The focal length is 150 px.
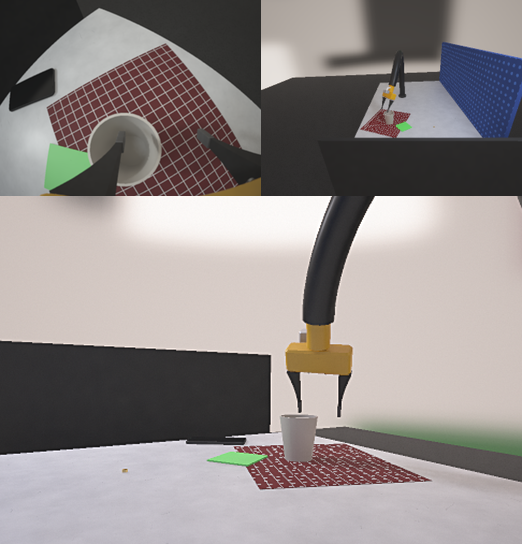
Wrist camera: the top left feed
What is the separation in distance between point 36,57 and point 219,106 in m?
0.630

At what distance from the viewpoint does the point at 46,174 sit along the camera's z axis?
22.8cm

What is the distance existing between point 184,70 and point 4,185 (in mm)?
514

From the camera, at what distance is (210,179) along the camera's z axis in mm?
203

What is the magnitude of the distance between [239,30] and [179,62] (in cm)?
167.9

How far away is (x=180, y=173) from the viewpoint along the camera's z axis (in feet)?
0.705

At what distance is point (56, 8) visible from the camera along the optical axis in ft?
1.387

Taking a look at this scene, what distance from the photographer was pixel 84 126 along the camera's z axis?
26.2 cm

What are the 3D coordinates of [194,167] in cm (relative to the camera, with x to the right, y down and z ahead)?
(10.9, 12.0, 21.5)

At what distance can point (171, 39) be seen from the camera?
1.240 m

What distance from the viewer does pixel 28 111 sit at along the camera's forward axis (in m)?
0.287

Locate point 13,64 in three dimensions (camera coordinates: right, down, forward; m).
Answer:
(-0.436, -0.130, 0.415)

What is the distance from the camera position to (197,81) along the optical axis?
27.3 cm

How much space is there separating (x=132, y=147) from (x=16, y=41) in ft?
1.674

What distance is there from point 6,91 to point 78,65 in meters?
0.408

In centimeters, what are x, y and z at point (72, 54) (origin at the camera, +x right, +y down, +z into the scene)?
(-14.4, -10.7, 33.1)

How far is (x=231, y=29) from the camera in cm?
126.3

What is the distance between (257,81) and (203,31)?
0.732 meters
